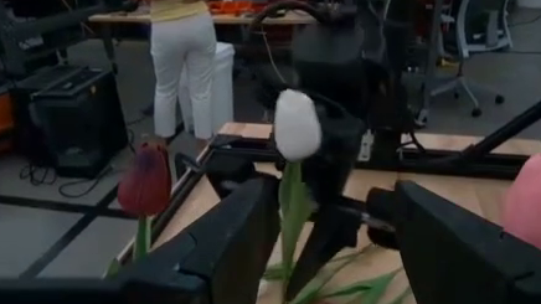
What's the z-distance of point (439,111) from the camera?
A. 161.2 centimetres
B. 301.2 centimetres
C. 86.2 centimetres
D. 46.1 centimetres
B
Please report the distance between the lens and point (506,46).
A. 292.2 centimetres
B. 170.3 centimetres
A
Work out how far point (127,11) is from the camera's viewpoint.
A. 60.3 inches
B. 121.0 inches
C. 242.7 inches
B
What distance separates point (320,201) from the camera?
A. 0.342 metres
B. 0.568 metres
A
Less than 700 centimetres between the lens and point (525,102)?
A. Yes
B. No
A
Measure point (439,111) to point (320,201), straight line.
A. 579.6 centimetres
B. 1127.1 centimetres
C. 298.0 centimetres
C
